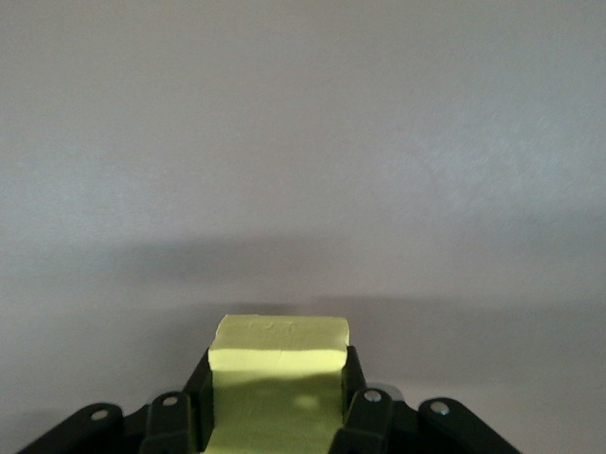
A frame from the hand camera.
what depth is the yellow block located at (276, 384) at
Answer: ~13.7cm
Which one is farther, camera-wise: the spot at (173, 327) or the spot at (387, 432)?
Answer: the spot at (173, 327)
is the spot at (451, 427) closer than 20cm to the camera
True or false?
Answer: true
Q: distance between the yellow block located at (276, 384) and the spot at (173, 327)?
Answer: ~15.5cm
